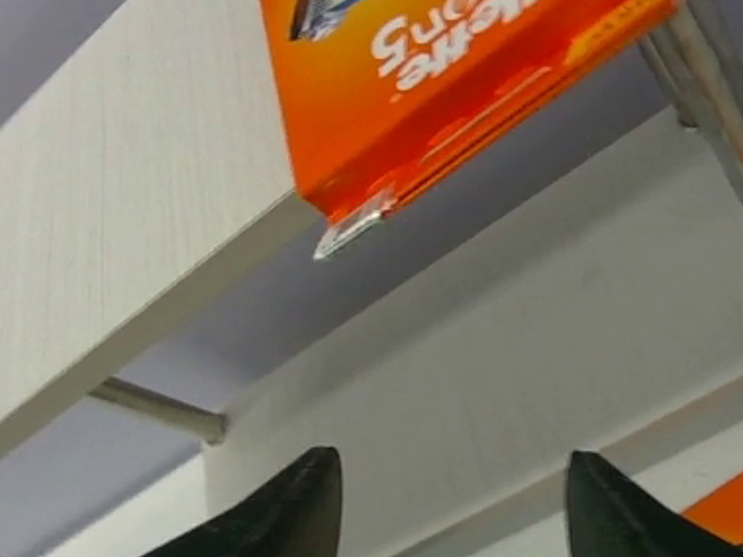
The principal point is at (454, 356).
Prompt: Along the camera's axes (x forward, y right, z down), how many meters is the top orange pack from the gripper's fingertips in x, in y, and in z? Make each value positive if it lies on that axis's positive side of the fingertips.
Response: 0.041, -0.003, -0.103

